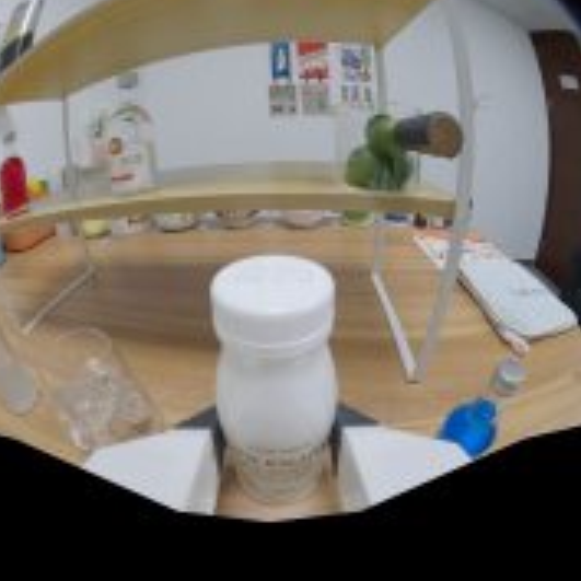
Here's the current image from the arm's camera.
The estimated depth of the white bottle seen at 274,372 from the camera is 8.2 cm.
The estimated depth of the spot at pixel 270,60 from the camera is 145.7 cm.
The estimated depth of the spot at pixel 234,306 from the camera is 7.7 cm.
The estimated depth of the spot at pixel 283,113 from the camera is 165.5 cm.
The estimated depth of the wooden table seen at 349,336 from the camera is 29.5 cm.
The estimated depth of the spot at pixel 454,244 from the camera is 16.4 cm.
